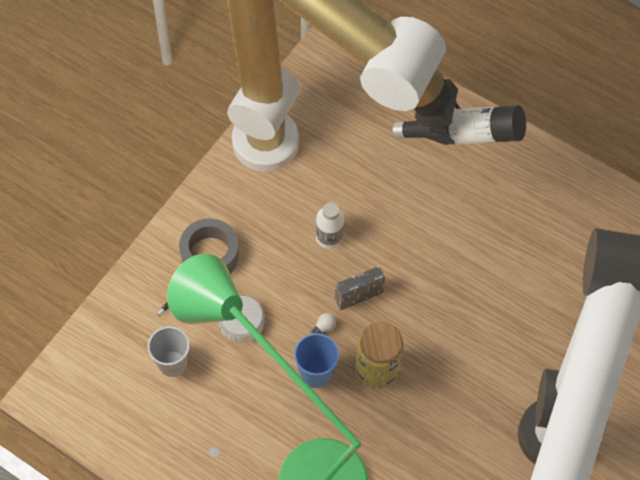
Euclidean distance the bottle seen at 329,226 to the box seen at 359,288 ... 0.13m
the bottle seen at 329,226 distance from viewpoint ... 2.35m
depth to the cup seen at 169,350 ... 2.31m
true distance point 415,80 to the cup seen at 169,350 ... 0.71m
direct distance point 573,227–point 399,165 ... 0.36m
